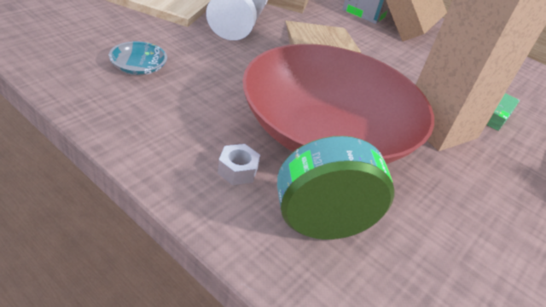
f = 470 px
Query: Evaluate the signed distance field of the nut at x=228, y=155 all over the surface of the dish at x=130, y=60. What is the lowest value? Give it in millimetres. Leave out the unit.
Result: 141
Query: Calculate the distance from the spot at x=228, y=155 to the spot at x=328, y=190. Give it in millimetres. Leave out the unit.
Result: 109
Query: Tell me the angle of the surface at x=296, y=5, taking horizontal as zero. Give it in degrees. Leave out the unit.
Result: 90
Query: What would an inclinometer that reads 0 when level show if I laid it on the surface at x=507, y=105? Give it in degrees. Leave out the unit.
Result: 0
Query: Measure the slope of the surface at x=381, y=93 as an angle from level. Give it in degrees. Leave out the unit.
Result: 47
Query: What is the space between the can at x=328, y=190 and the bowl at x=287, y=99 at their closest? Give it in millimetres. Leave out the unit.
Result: 15
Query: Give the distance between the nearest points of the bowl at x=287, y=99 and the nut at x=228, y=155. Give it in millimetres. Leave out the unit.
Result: 19
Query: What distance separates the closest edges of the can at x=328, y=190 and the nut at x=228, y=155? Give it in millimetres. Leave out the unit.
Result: 35
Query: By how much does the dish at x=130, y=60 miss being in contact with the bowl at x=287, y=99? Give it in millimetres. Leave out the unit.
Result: 101
